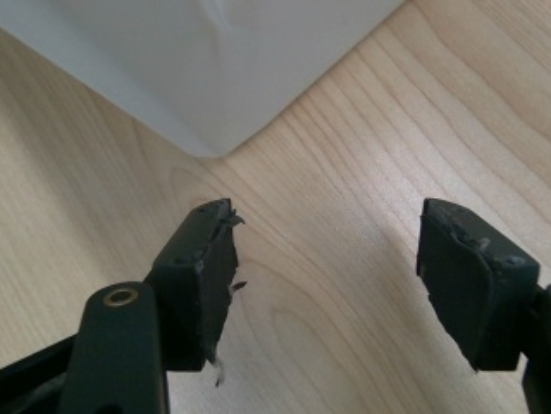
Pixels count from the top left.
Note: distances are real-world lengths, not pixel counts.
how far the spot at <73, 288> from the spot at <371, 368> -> I'd say 11.4cm.
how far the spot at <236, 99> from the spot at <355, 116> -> I'd say 5.1cm.
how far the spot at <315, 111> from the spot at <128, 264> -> I'd say 9.2cm.
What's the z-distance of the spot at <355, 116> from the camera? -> It's about 13.8cm away.
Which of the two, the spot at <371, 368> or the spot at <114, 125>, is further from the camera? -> Farther: the spot at <114, 125>
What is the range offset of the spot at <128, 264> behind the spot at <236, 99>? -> 3.7cm.
